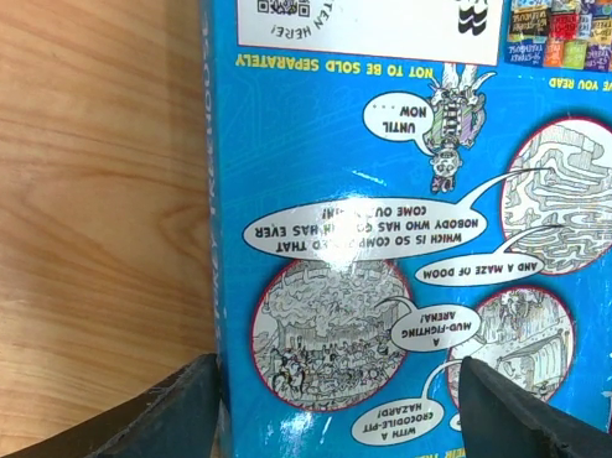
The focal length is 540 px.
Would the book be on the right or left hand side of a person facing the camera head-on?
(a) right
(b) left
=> (b)
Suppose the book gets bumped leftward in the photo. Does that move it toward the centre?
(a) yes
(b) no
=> (a)
